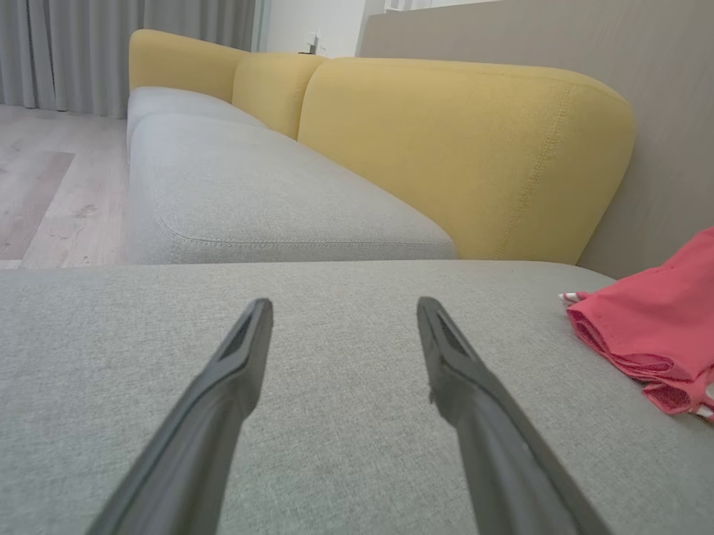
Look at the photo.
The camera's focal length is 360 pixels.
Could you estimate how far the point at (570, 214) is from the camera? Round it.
74 cm.
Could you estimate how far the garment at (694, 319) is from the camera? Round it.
31 cm.
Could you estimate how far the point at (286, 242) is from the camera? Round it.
52 cm.
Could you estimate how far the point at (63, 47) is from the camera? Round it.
252 cm.
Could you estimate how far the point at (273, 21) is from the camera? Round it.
266 cm.
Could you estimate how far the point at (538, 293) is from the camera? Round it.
42 cm.
